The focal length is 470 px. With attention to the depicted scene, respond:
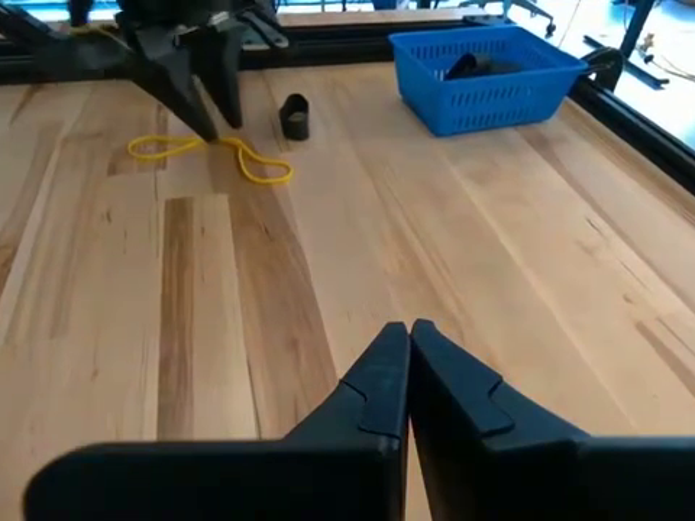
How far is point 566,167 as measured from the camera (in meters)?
0.39

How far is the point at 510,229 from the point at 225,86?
247 millimetres

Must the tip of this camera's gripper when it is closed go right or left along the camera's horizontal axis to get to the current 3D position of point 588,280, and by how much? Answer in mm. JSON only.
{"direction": "right", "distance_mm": 140}

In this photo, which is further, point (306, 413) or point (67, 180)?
point (67, 180)

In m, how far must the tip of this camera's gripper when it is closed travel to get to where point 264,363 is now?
0.16

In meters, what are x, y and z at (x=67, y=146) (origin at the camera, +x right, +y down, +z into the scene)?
(-0.230, -0.093, 0.395)

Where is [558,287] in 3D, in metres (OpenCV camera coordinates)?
(0.133, 0.017, 0.291)

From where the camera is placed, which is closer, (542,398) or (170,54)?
(542,398)

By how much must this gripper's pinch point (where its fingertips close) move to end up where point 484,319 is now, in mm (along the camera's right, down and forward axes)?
(65, 16, 163)

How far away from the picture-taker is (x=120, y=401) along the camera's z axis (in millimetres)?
231

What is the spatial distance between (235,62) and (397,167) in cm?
15.1

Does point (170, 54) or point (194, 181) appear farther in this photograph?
point (194, 181)

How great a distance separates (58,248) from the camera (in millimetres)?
308

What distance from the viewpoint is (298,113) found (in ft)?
1.36

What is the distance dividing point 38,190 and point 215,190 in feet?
0.42

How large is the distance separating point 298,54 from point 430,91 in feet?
0.61

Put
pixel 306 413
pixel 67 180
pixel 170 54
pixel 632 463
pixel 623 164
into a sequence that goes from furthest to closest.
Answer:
pixel 623 164 > pixel 67 180 > pixel 170 54 > pixel 306 413 > pixel 632 463

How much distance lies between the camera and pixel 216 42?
361 mm

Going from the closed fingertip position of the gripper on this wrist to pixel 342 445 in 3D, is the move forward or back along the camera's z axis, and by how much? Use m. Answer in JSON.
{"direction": "back", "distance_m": 0.074}

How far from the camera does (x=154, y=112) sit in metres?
0.44

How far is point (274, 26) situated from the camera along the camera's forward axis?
520 mm

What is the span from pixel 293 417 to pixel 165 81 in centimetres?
25.1

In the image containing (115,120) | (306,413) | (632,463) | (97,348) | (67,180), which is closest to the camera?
(632,463)

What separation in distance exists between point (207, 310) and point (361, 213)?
128mm

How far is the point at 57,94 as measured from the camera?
46.1 cm

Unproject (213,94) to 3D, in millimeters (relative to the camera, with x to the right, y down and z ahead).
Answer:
(-108, -135, 386)

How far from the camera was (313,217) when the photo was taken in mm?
335
